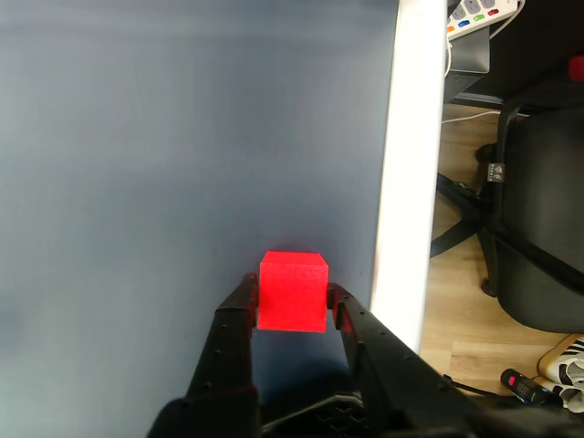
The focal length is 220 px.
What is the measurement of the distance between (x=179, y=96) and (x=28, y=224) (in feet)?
0.553

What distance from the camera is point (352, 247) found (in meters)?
0.185

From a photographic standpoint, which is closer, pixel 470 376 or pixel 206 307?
pixel 206 307

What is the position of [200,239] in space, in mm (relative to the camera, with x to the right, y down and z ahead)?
(-71, 17, 186)

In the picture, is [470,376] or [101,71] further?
[470,376]

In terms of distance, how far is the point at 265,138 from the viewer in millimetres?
183

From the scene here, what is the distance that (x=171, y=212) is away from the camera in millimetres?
185

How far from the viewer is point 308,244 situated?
0.184 meters

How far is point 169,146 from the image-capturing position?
0.184 meters

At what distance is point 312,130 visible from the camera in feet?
0.600

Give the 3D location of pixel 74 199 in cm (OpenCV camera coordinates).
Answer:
(-17.6, -1.6, 18.6)

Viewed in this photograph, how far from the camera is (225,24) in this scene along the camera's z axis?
0.181m

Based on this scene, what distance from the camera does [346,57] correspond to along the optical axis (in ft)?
0.595

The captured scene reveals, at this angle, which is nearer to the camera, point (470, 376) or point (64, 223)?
point (64, 223)

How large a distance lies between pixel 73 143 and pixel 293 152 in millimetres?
182

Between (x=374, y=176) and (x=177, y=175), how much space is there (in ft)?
0.530

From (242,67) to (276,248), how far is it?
0.151 meters

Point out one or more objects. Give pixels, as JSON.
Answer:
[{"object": "black office chair", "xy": [538, 228]}, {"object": "red cube", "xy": [293, 290]}]
